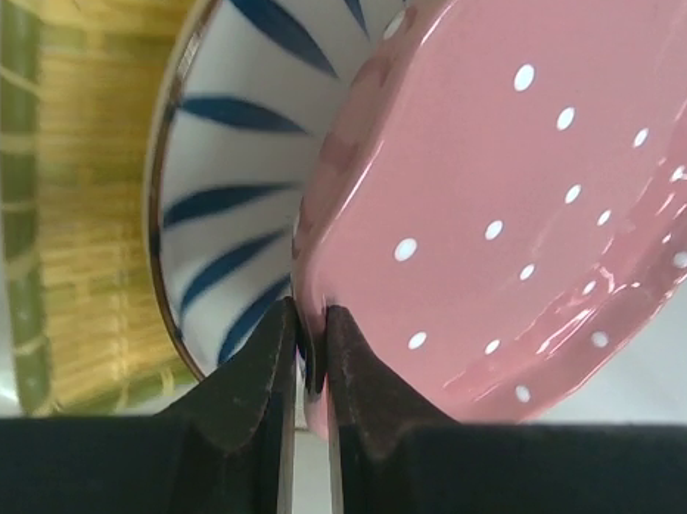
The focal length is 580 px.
* **camera-to-point at (308, 165) distance:** 17.0 cm
* **camera-to-point at (72, 34) distance:** 13.3 cm
* **camera-to-point at (353, 195) distance:** 12.5 cm
* **camera-to-point at (92, 504) distance:** 3.0 cm
* **camera-to-point at (462, 324) distance:** 19.3 cm
* **camera-to-point at (5, 25) distance:** 12.2 cm
